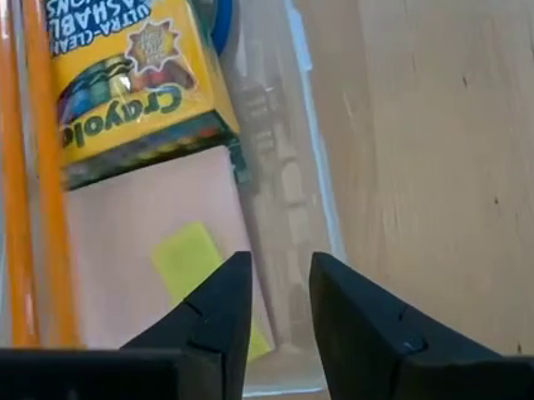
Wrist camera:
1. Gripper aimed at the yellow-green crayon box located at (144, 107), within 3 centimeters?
No.
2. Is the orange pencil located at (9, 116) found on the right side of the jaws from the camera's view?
No.
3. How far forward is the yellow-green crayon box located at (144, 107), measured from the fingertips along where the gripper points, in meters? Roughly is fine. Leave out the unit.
0.05
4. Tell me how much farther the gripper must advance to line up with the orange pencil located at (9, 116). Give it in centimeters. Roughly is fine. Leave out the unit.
6
